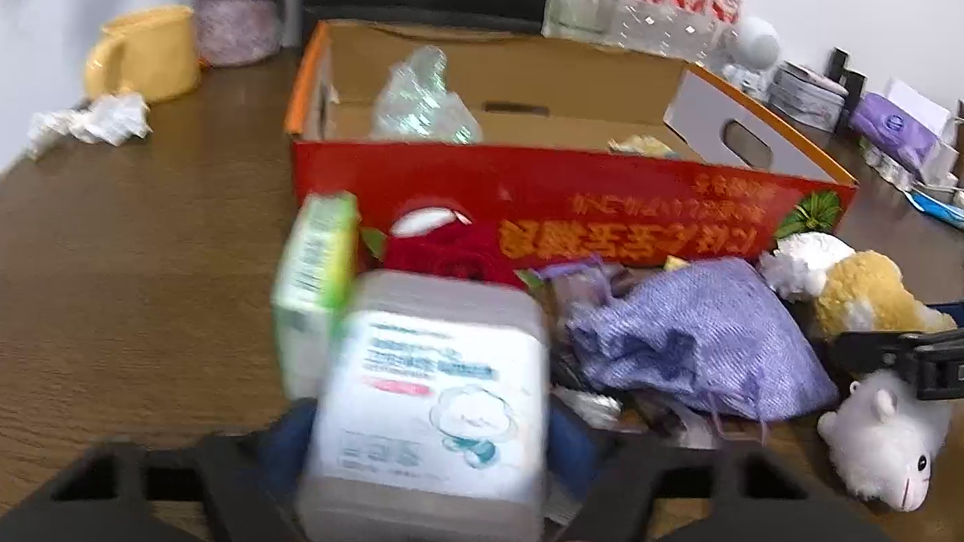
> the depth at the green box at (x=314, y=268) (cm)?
15.7cm
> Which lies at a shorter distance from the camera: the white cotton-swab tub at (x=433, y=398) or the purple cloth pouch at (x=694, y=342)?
the white cotton-swab tub
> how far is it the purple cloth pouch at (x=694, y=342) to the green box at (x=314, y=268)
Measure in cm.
12.7cm
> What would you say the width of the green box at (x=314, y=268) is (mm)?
23mm
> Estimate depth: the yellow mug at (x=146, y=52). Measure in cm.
36.7cm
